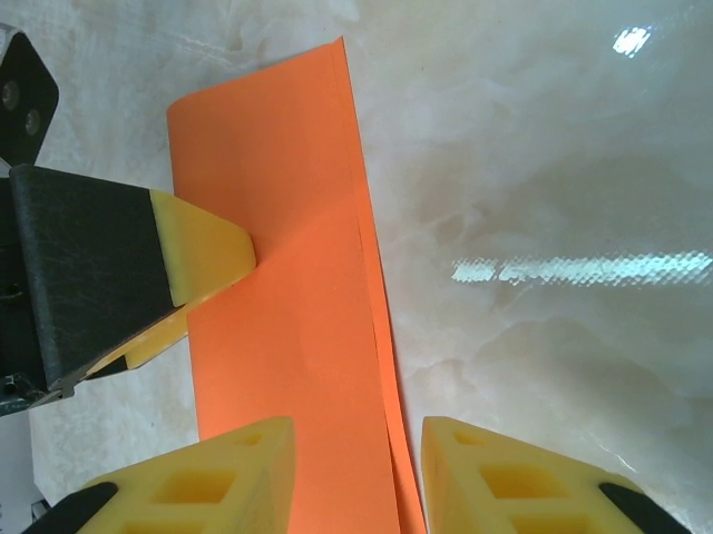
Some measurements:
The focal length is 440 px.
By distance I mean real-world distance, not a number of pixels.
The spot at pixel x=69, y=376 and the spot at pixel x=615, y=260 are 127mm apart.
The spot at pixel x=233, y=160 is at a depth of 172mm.
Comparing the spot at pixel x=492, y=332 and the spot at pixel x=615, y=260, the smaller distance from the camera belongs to the spot at pixel x=615, y=260.
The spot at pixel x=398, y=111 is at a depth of 135mm.
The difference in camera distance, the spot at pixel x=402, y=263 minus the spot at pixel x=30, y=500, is -471mm.
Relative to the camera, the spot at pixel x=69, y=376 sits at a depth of 100mm.
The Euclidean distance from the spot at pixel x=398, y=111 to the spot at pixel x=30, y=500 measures 762mm.
